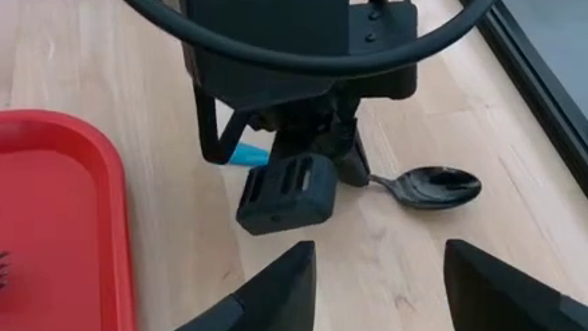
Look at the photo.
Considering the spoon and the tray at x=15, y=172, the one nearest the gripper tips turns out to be the spoon.
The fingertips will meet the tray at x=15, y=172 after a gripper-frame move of 8.9 inches left, 1.5 inches down and 6.9 inches forward.
